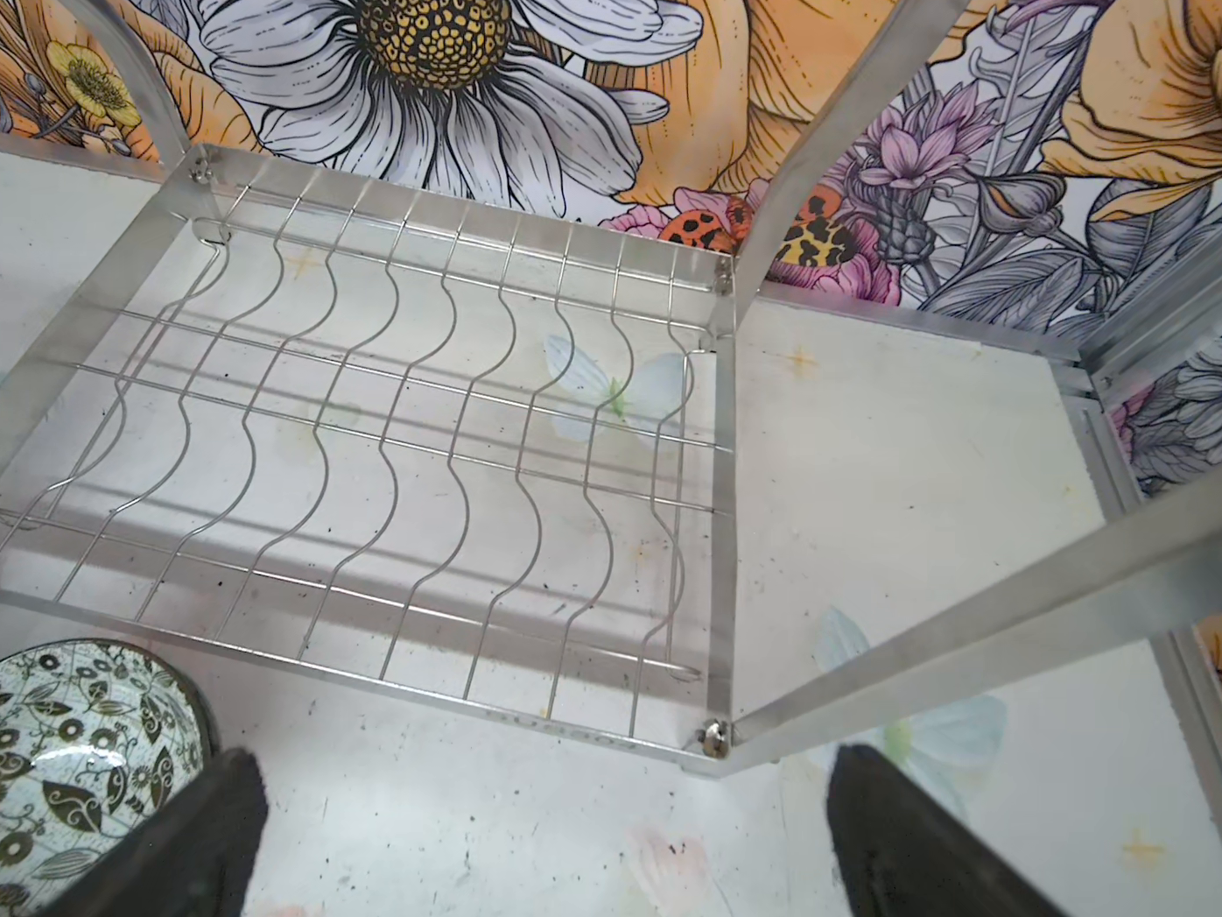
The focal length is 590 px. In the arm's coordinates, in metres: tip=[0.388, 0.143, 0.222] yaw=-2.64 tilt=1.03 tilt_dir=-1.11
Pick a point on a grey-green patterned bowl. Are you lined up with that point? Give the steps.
Grey-green patterned bowl: at (23, 775)
Where the gripper would land if lowered vertically: (505, 818)
Offset right in the image ≈ -0.202 m
Offset up in the image ≈ 0.014 m
Image right, in the arm's axes = (cos(yaw), sin(yaw)) = (cos(-2.64), sin(-2.64)) = (-0.877, -0.481)
Image up, in the arm's axes = (-sin(yaw), cos(yaw)) = (0.481, -0.877)
Move = offset right × image right + offset up × image up = -0.202 × (-0.877, -0.481) + 0.014 × (0.481, -0.877) = (0.184, 0.085) m
New position = tip + move = (0.388, 0.143) + (0.184, 0.085) = (0.572, 0.228) m
Length of the move = √(0.184² + 0.085²) = 0.203 m
Lined up (within 0.02 m)? 0.203 ≥ 0.02, so no
